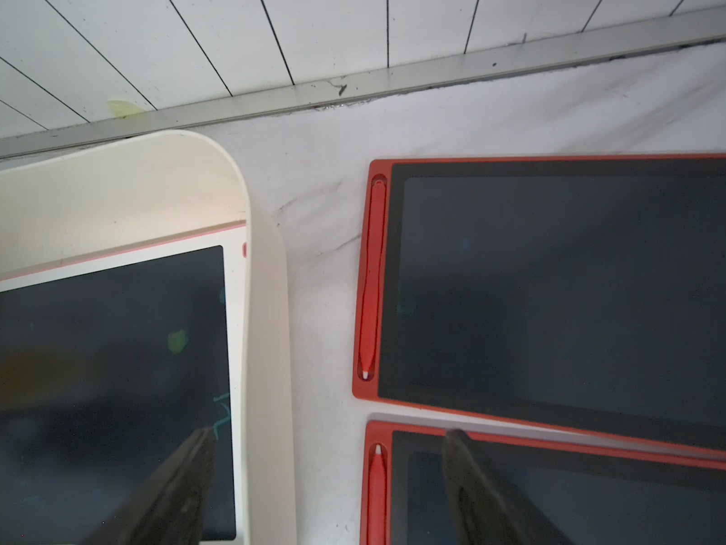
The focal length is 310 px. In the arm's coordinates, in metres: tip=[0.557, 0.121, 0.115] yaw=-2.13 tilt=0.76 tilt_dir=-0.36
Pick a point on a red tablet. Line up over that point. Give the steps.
Red tablet: pixel (565, 495)
Going straight down, the gripper lands at: (357, 407)
Offset right in the image ≈ 0.102 m
Offset up in the image ≈ -0.034 m
Image right, in the arm's axes = (cos(yaw), sin(yaw)) = (cos(-2.13), sin(-2.13)) = (-0.531, -0.848)
Image up, in the arm's axes = (-sin(yaw), cos(yaw)) = (0.848, -0.531)
Move = offset right × image right + offset up × image up = 0.102 × (-0.531, -0.848) + (-0.034) × (0.848, -0.531) = (-0.083, -0.068) m
Target = tip + move = (0.557, 0.121) + (-0.083, -0.068) = (0.474, 0.053) m
Distance to move = √((-0.083)² + (-0.068)²) = 0.107 m
Lined up already (within 0.02 m)? 0.107 ≥ 0.02, so no
